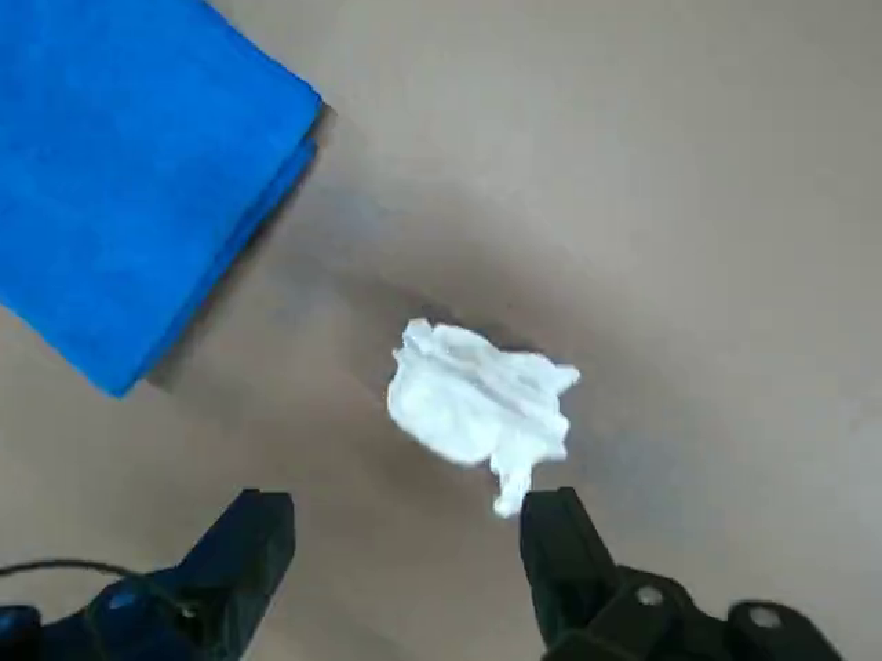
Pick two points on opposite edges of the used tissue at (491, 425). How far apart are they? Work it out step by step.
Physical size ≈ 9.6 cm
Edges: (388, 391), (565, 450)
Size in the image = √((565 − 388)² + (450 − 391)²) = 187 px
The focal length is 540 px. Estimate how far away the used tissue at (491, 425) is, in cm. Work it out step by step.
Distance = focal length × physical size ÷ size in the image = 540 × 9.6 ÷ 187 = 27.7 cm
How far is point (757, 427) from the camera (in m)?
0.277
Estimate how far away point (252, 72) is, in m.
0.240
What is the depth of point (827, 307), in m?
0.261
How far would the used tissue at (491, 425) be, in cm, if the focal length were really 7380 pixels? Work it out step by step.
Distance = focal length × physical size ÷ size in the image = 7380 × 9.6 ÷ 187 = 378.9 cm
